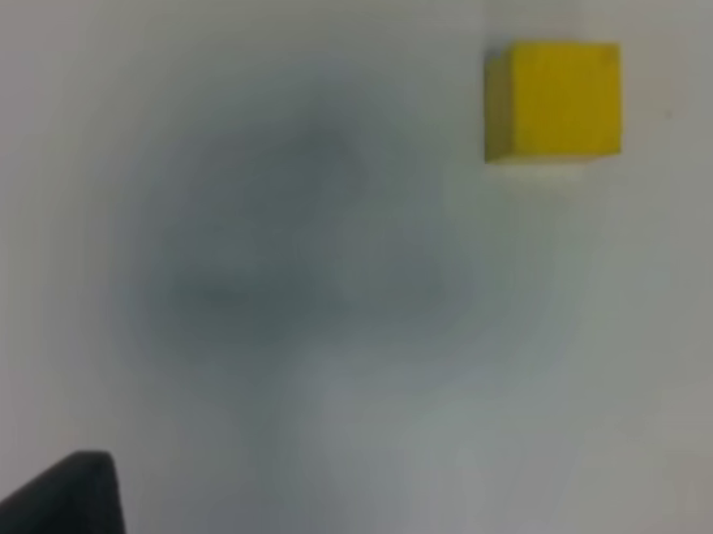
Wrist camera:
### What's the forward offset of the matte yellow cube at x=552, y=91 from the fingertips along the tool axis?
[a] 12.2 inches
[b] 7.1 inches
[b]

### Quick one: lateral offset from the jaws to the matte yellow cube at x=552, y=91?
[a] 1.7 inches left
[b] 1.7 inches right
[b]

